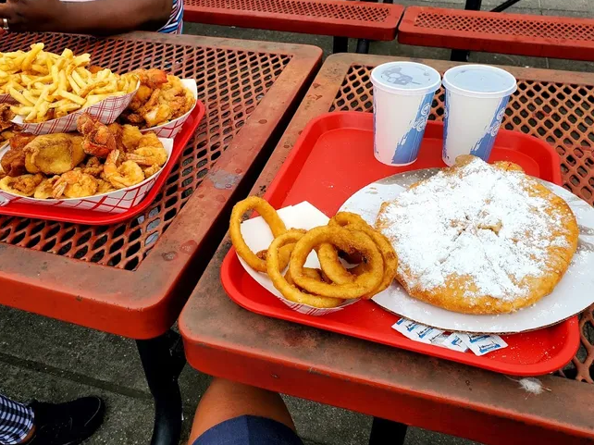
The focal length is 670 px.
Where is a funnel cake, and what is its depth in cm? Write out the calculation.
Position in the image: (480, 237)
Opposite edges: (377, 226), (576, 242)
Span in the image = √((576 − 377)² + (242 − 226)²) = 200 px
Real span ≈ 20.9 cm
Depth = focal length × real span ÷ span in the image = 670 × 20.9 ÷ 200 = 70.0 cm
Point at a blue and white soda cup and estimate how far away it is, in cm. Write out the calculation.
Position in the image: (402, 109)
Opposite edges: (393, 166), (408, 62)
Span in the image = √((408 − 393)² + (166 − 62)²) = 105 px
Real span ≈ 13.0 cm
Depth = focal length × real span ÷ span in the image = 670 × 13.0 ÷ 105 = 83.0 cm
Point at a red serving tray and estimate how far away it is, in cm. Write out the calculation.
Position in the image: (357, 167)
Opposite edges: (279, 170), (576, 345)
Span in the image = √((576 − 279)² + (345 − 170)²) = 345 px
Real span ≈ 43.1 cm
Depth = focal length × real span ÷ span in the image = 670 × 43.1 ÷ 345 = 83.7 cm
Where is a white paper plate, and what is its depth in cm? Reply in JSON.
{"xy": [530, 318], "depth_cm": 63.4}
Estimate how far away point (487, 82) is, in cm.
80.1
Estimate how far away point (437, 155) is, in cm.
88.6
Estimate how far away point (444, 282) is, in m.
0.650
